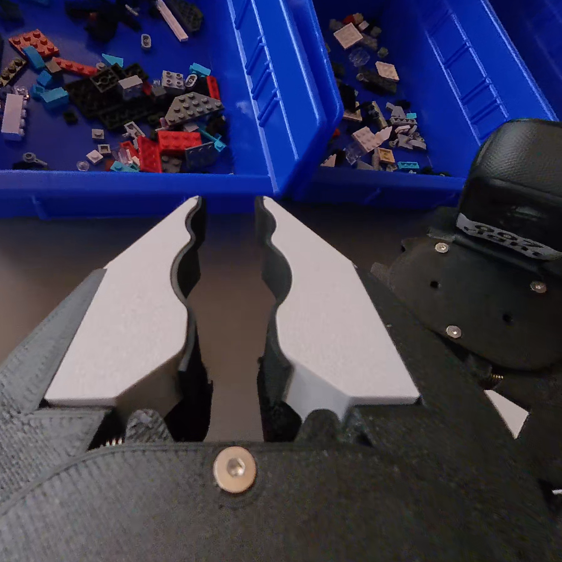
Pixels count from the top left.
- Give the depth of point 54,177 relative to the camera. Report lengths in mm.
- Maybe 158 mm.
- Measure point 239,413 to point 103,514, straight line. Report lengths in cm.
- About 18.1 cm, straight-line.
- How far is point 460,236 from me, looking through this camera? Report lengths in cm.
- The depth is 18.5 cm.
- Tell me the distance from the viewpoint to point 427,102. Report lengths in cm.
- It's 36.7 cm away.
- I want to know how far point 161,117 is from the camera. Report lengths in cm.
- 24.5 cm.
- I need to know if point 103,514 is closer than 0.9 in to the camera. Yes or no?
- no
